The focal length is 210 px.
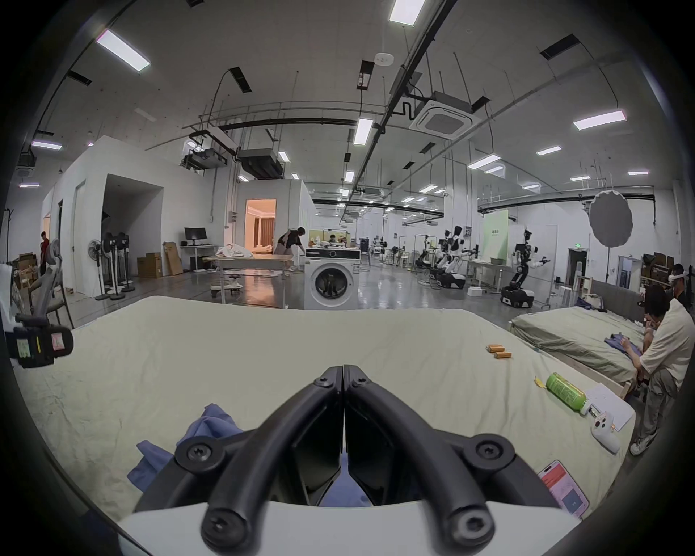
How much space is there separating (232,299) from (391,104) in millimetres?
4447

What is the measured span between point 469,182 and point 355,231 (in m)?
4.883

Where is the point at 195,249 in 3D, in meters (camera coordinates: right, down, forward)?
(-4.289, -0.815, 4.752)

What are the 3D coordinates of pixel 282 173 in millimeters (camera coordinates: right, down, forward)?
(-2312, -3710, 6476)

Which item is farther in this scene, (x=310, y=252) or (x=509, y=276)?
(x=509, y=276)

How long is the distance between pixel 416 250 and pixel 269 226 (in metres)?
5.806

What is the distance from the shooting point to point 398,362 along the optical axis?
58.4cm

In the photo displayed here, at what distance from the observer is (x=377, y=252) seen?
812.3 centimetres

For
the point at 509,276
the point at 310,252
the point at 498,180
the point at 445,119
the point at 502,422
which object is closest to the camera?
the point at 502,422

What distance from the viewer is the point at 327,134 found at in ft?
22.004

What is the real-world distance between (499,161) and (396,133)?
4.675 meters

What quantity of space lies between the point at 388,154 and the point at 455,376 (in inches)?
373.48

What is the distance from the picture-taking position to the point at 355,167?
886.2 centimetres

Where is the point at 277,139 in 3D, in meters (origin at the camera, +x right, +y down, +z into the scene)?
(-2.830, -5.585, 6.775)

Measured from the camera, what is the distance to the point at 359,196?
8.411 metres

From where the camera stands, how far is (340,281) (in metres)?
2.315

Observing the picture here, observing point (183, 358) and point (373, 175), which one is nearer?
point (183, 358)

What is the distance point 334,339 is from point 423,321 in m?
0.455

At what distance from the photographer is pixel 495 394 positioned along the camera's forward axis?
1.276 ft

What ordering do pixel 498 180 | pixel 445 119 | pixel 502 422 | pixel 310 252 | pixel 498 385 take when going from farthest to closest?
1. pixel 498 180
2. pixel 445 119
3. pixel 310 252
4. pixel 498 385
5. pixel 502 422

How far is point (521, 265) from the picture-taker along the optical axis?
10.264ft

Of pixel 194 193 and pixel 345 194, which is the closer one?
pixel 194 193

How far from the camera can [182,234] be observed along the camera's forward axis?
15.100ft
